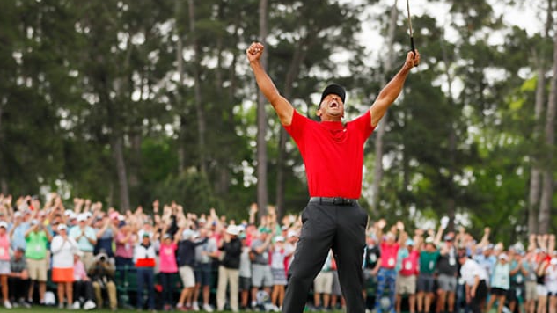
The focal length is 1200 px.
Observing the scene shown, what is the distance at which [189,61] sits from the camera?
62.0m

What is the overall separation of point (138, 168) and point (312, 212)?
5251cm

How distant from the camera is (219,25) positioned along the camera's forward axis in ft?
171

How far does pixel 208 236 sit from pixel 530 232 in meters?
27.5

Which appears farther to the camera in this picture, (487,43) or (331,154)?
(487,43)

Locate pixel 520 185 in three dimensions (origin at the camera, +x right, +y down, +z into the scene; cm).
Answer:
(1452, 171, 7158)

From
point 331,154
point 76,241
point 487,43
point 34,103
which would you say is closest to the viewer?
point 331,154

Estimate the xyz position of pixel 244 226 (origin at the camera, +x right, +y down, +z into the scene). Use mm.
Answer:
(-854, 1742, 29855)

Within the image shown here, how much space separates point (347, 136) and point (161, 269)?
16811mm

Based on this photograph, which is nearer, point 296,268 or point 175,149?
point 296,268

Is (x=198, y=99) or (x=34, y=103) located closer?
(x=34, y=103)

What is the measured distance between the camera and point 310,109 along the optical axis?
63.1m

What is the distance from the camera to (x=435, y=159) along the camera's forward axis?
56864mm

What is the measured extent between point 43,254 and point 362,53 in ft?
115

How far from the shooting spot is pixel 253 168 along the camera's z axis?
68304mm

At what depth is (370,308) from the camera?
29997mm

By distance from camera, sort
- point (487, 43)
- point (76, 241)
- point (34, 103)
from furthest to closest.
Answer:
point (487, 43)
point (34, 103)
point (76, 241)

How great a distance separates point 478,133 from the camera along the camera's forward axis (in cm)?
7318

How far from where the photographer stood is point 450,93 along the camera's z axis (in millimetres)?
57946

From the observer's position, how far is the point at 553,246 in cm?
3341

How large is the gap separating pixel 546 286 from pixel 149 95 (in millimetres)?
36416

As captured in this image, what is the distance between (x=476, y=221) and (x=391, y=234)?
39635mm

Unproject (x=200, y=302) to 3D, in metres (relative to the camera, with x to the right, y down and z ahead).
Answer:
(-1.81, 3.39, 27.73)
